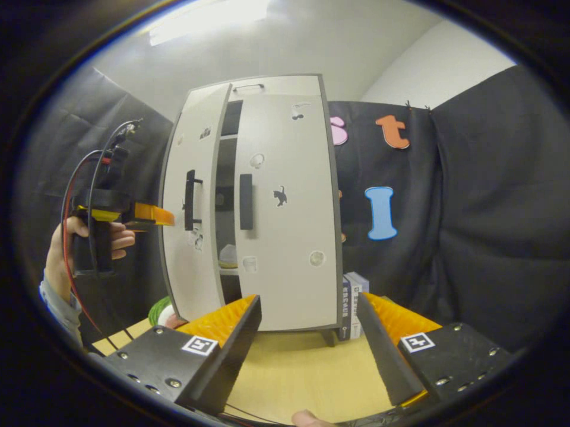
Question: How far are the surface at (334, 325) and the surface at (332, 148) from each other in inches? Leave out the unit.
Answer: 21.9

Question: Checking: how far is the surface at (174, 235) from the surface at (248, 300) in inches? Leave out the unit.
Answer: 16.0

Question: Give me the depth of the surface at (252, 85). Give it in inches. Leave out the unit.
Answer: 21.4

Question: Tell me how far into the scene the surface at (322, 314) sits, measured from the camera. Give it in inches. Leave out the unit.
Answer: 16.9

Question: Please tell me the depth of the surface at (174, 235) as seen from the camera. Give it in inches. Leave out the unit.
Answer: 17.5

